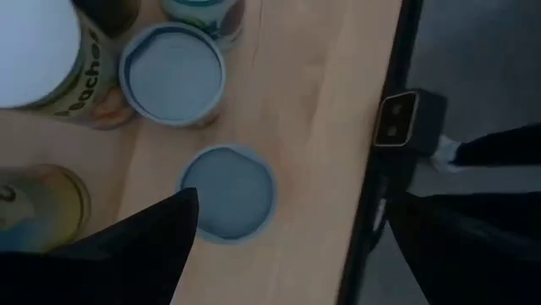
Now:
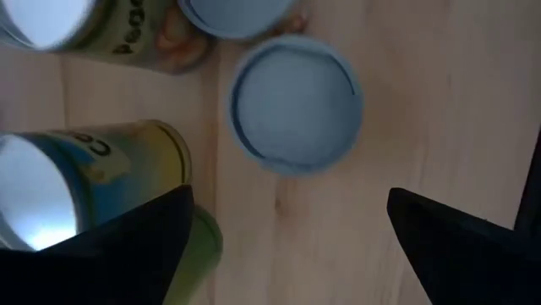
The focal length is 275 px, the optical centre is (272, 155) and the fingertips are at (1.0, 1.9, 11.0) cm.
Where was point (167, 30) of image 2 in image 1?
[105, 103]
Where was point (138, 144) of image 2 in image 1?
[43, 190]
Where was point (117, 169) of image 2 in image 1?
[20, 215]
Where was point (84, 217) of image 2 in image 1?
out of view
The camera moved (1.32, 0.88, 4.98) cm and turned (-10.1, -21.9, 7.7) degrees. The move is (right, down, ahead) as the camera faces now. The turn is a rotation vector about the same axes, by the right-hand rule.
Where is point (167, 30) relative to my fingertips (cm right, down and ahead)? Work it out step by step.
In image 1: (105, 103)
Lens distortion: small
Corrected for the turn = (105, 103) rotated by (10.1, 21.9, -7.7) degrees = (215, 76)
Parallax in x = 215 − 167 = 48 px
Pixels from centre = 215 − 272 = -57 px
Depth = (focal length × move right − pixels from centre × move ahead) / parallax = (275 × 1.32 − (-57) × 4.98) / 48 = (363 − (-283.86)) / 48 = 646.86 / 48 = 13.5 cm
Right of the camera = (x − centre x) × depth / focal length = (167 − 272) × 13.5 / 275 = -5.2 cm
Down from the camera = (y − centre y) × depth / focal length = (30 − 155) × 13.5 / 275 = -6.1 cm
From the fingertips = (right, down, depth) − fingertips = (-5.2, -6.1, 13.5) − (1.0, 1.9, 11.0) = (-6.2, -8.0, 2.5) cm
Between the fingers? no
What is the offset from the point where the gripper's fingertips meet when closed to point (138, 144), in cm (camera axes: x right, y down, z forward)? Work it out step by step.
In image 1: (43, 190)
Lens distortion: small
Corrected for the turn = (43, 190) rotated by (10.1, 21.9, -7.7) degrees = (187, 157)
Parallax in x = 187 − 138 = 49 px
Pixels from centre = 187 − 272 = -85 px
Depth = (focal length × move right − pixels from centre × move ahead) / parallax = (275 × 1.32 − (-85) × 4.98) / 49 = (363 − (-423.3)) / 49 = 786.3 / 49 = 16.0 cm
Right of the camera = (x − centre x) × depth / focal length = (138 − 272) × 16.0 / 275 = -7.8 cm
Down from the camera = (y − centre y) × depth / focal length = (144 − 155) × 16.0 / 275 = -0.6 cm
From the fingertips = (right, down, depth) − fingertips = (-7.8, -0.6, 16.0) − (1.0, 1.9, 11.0) = (-8.8, -2.5, 5.0) cm
Between the fingers? no
